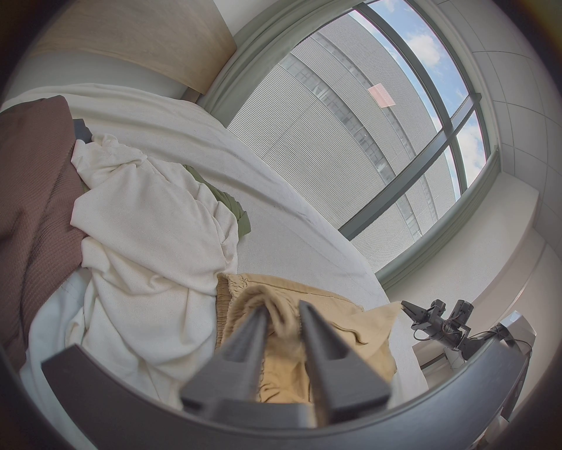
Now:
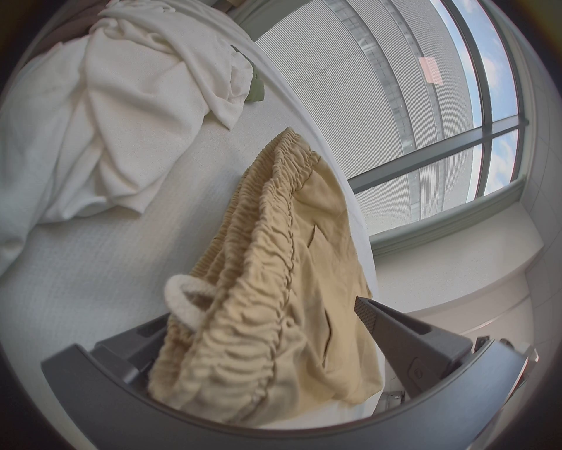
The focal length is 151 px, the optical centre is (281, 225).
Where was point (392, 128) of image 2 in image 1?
[367, 166]
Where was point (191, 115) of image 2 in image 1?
[212, 321]
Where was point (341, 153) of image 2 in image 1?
[329, 204]
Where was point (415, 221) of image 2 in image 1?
[417, 239]
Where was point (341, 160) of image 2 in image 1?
[330, 211]
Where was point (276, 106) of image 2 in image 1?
[262, 212]
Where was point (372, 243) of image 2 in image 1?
[380, 278]
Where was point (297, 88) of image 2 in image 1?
[275, 158]
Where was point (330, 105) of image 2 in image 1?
[308, 165]
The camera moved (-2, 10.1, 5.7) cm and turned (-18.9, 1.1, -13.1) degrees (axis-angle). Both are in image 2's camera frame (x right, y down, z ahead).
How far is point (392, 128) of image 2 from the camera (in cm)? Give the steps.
Match in image 1: (367, 166)
Lens distortion: too large to triangulate
Depth ≈ 88.1 cm
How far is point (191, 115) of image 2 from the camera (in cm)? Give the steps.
Match in image 1: (212, 321)
Lens distortion: too large to triangulate
Depth ≈ 7.7 cm
